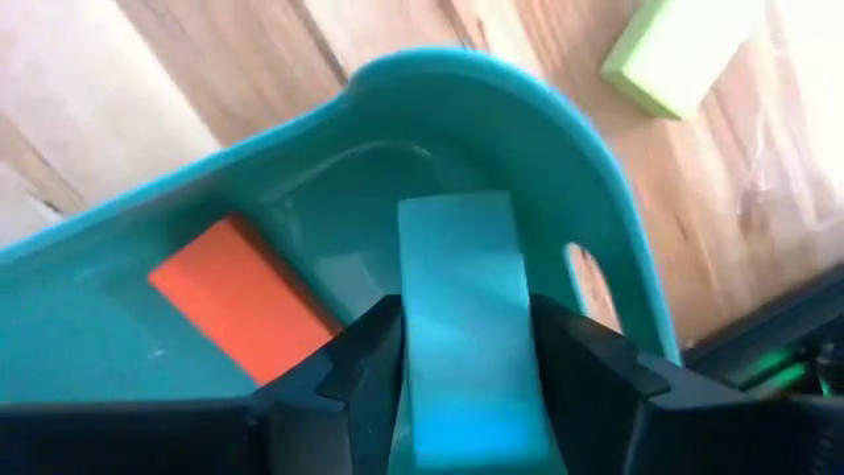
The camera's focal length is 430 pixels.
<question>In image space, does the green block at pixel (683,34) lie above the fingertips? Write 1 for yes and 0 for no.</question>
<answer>1</answer>
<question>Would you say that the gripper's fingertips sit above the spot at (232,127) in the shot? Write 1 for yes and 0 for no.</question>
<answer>0</answer>
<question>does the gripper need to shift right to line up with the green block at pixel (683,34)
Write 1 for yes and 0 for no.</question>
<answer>1</answer>
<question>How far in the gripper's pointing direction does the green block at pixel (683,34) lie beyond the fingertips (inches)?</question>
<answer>1.7 inches</answer>
